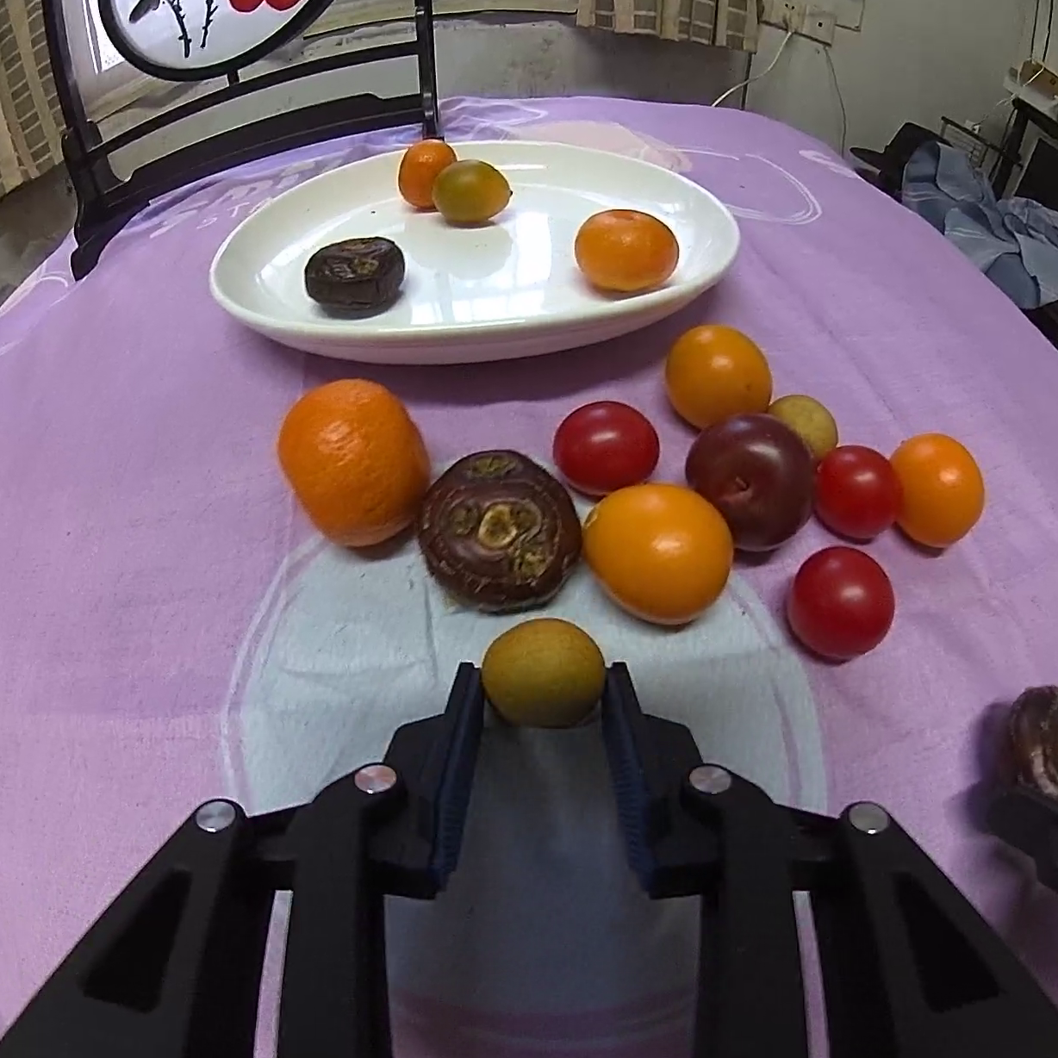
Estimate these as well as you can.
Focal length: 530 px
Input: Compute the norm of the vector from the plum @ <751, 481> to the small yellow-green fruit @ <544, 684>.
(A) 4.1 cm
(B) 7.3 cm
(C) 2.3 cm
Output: (B) 7.3 cm
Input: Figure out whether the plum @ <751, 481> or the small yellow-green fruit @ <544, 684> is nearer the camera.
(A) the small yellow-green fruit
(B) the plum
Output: (A) the small yellow-green fruit
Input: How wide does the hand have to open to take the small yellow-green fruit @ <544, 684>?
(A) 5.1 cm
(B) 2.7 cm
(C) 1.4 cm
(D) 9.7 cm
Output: (B) 2.7 cm
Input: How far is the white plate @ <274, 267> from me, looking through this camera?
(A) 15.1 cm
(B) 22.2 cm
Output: (B) 22.2 cm
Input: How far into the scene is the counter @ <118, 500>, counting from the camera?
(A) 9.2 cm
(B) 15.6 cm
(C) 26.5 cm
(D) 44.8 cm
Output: (B) 15.6 cm
